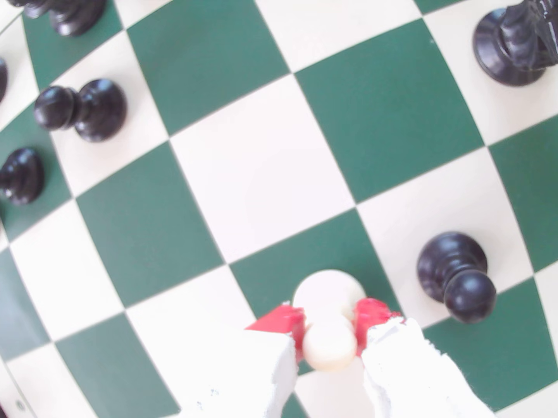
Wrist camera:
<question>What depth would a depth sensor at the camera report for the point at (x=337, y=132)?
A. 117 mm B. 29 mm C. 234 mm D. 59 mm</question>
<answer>A. 117 mm</answer>
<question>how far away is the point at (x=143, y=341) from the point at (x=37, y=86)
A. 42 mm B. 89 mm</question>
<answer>B. 89 mm</answer>
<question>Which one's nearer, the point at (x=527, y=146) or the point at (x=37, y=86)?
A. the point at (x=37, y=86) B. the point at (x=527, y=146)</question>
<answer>B. the point at (x=527, y=146)</answer>
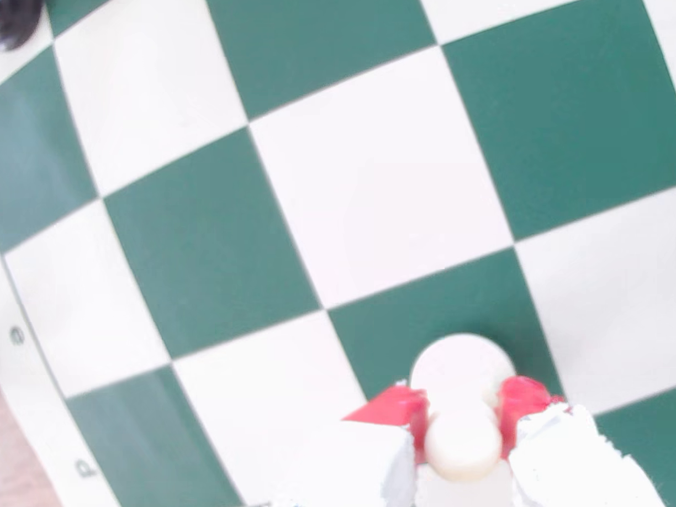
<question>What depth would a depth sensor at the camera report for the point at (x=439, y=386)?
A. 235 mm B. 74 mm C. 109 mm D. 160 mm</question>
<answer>C. 109 mm</answer>
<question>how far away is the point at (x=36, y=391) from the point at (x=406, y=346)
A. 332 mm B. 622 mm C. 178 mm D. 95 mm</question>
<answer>D. 95 mm</answer>
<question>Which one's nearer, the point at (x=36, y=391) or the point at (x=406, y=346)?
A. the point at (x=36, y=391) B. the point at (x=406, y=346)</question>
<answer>B. the point at (x=406, y=346)</answer>
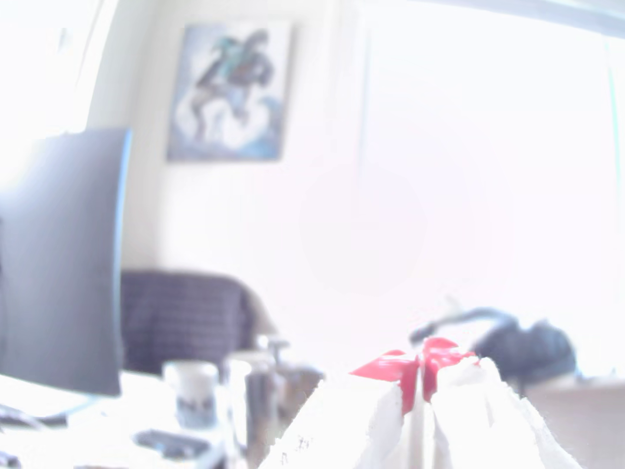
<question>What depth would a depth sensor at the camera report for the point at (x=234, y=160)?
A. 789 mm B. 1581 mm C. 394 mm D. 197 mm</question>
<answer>B. 1581 mm</answer>
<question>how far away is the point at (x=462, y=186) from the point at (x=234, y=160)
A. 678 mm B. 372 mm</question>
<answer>A. 678 mm</answer>
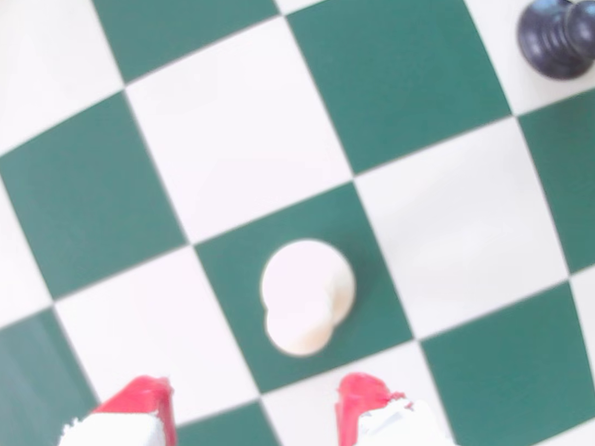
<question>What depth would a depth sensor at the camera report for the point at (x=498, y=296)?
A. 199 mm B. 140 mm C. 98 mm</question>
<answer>B. 140 mm</answer>
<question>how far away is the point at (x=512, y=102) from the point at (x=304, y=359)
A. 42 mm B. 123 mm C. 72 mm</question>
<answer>C. 72 mm</answer>
